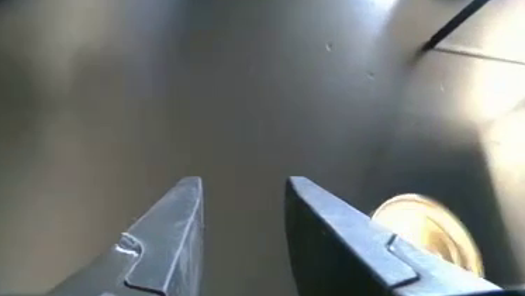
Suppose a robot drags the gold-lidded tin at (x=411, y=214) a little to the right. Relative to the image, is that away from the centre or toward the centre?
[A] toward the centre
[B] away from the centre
[B] away from the centre

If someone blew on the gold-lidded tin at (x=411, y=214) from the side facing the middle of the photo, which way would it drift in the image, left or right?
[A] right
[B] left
[A] right

